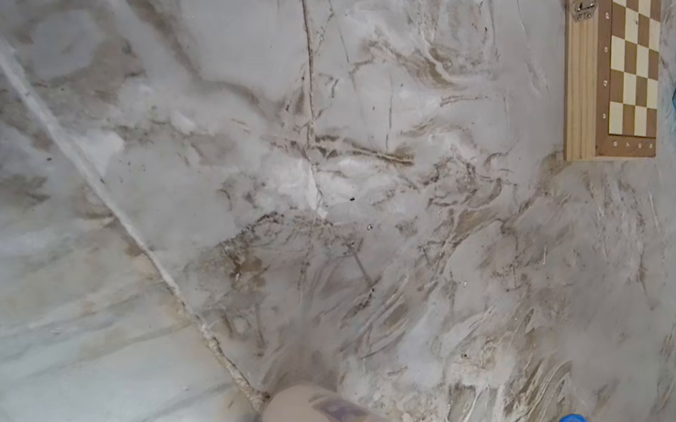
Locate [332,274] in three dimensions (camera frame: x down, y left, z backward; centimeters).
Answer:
(3.7, 0.3, -27.0)

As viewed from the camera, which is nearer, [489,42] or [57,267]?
[57,267]

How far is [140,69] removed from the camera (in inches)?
8.32

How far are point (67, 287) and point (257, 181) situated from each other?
3.88 inches

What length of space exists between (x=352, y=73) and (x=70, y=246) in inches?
6.87

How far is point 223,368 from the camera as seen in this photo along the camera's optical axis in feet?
0.755

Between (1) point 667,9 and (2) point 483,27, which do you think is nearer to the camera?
(2) point 483,27

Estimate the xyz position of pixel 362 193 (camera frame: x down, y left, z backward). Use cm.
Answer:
(-0.8, -1.5, -28.4)

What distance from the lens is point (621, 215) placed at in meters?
0.491

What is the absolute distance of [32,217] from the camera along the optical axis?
0.186 metres

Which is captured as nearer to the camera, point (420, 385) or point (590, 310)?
point (420, 385)

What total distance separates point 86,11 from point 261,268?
0.430 feet

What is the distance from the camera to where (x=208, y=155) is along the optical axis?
228 millimetres

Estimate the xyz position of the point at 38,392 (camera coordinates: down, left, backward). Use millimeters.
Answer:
(71, 124, -184)

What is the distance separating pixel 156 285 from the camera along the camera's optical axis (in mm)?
213

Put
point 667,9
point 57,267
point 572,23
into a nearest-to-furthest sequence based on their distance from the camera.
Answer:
point 57,267 → point 572,23 → point 667,9

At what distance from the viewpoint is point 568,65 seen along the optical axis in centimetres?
41.7

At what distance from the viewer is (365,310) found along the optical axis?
0.934 feet

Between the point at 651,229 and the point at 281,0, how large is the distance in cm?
51.2

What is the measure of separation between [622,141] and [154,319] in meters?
0.420

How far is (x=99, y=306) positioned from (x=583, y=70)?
0.409m

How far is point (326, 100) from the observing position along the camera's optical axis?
0.269 m

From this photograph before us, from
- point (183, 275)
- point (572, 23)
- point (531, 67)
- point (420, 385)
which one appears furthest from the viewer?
point (572, 23)
